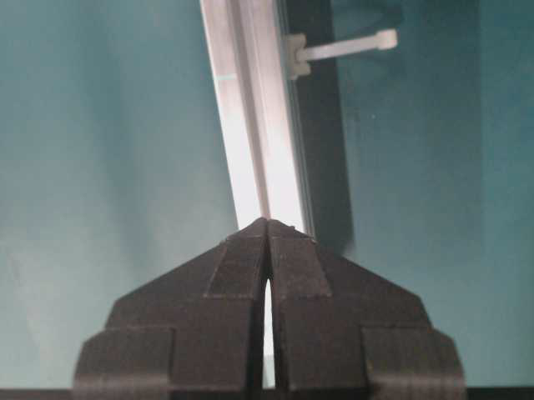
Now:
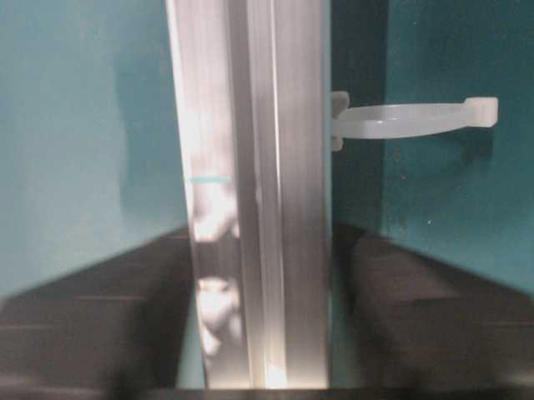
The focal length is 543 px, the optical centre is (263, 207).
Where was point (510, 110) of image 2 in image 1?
[412, 39]
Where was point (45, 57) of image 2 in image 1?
[138, 35]
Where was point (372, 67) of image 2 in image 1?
[325, 22]
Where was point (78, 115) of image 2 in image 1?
[157, 68]
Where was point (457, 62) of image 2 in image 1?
[375, 13]
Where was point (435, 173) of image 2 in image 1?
[372, 84]
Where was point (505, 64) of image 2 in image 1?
[404, 11]
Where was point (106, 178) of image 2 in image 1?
[175, 105]
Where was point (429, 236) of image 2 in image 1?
[374, 125]
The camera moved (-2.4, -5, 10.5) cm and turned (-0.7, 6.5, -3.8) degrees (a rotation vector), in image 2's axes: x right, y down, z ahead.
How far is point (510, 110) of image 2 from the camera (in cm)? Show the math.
In image 1: (412, 39)
Lens distortion: small
Without the rotation = (412, 39) rotated by (0.7, -6.5, 3.8) degrees = (359, 44)
Disparity in x = 359 - 510 = -151 px
Pixels from centre = 359 - 263 = 96 px
Depth = (focal length × move right - pixels from centre × move ahead) / disparity = (543 × (-2.4) - 96 × 10.5) / (-151) = (-1303.2 - 1008) / (-151) = -2311.2 / (-151) = 15.3 cm
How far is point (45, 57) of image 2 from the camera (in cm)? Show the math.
In image 1: (138, 35)
Lens distortion: small
Without the rotation = (138, 35) rotated by (0.7, -6.5, 3.8) degrees = (83, 12)
Disparity in y = 12 - 57 = -45 px
Pixels from centre = 12 - 207 = -195 px
Depth = (focal length × move down - pixels from centre × move ahead) / disparity = (543 × (-5) - (-195) × 10.5) / (-45) = (-2715 - (-2047.5)) / (-45) = -667.5 / (-45) = 14.8 cm
